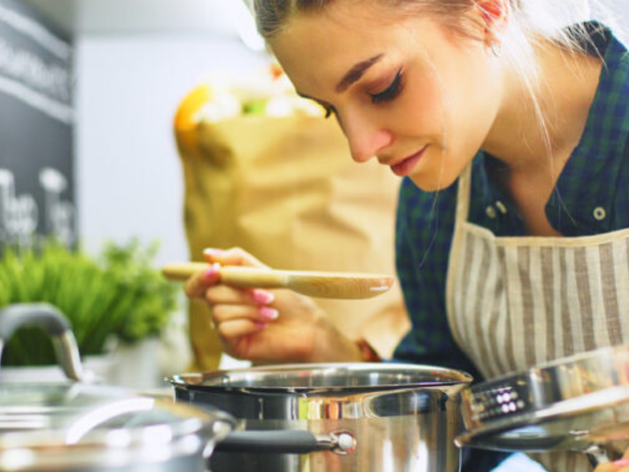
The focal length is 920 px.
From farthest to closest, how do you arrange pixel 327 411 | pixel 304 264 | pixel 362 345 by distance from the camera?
pixel 304 264, pixel 362 345, pixel 327 411

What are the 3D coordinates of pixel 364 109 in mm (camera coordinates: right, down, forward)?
(44, -111, 815)

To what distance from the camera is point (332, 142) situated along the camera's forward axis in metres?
1.40

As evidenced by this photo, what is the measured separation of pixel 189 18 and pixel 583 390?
1.51 meters

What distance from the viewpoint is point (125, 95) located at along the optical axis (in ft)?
6.84

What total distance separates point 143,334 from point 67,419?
111 cm

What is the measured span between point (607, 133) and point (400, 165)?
199 mm

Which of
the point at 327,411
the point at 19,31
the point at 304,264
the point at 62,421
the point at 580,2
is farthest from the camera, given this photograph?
the point at 19,31

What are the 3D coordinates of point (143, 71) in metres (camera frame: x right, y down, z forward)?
(-0.39, -0.38, 2.09)

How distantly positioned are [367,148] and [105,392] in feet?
1.16

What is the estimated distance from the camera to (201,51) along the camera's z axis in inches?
83.3

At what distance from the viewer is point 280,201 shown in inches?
55.1

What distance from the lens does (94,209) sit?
2.08m

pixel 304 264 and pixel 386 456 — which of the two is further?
pixel 304 264

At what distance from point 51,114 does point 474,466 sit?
117 centimetres

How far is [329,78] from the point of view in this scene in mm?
802

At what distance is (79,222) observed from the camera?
2065mm

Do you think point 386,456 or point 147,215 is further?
point 147,215

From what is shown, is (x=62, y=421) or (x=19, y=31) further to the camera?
(x=19, y=31)

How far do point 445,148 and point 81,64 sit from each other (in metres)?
1.39

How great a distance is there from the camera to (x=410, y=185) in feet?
3.73

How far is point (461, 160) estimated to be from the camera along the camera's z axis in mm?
851

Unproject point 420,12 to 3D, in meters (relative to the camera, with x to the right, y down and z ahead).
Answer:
(0.09, -0.19, 0.81)
